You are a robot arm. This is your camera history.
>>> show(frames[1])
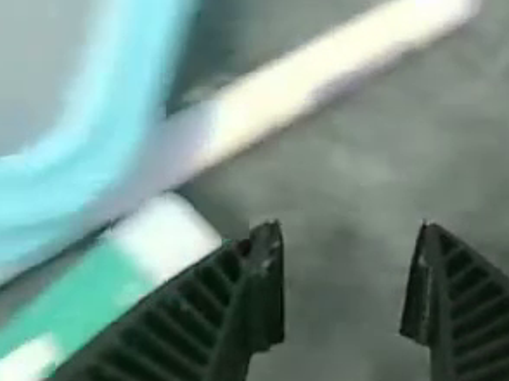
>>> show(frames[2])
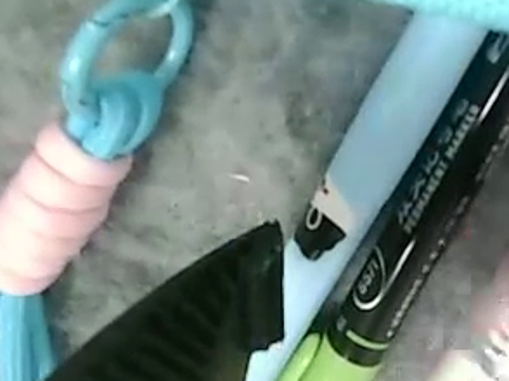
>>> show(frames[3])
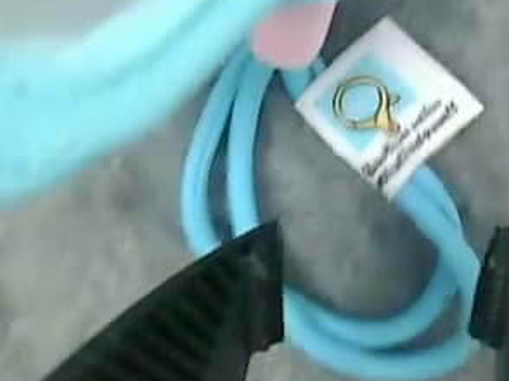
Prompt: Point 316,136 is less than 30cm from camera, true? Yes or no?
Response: Yes.

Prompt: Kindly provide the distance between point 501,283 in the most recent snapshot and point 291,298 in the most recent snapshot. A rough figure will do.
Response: Around 6cm.

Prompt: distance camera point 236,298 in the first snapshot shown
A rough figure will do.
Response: Around 11cm.

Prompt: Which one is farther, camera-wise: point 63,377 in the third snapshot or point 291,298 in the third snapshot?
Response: Point 291,298 in the third snapshot.

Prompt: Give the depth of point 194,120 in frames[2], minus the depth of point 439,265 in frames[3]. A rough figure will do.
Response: -4cm.

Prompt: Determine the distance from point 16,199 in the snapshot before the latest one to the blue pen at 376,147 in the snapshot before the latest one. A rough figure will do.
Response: Around 6cm.

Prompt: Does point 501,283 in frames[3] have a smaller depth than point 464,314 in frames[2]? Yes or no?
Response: Yes.

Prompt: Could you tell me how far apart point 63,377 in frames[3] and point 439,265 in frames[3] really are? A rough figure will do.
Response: Around 10cm.

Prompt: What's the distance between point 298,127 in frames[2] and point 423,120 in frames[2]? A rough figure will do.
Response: Around 2cm.

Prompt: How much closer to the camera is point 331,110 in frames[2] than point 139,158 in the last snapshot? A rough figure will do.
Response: 5cm.

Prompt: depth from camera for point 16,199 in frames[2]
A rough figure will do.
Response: Around 14cm.

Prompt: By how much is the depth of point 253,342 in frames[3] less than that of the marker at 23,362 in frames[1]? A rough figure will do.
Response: 2cm.

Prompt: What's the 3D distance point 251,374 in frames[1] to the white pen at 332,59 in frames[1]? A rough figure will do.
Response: Around 7cm.

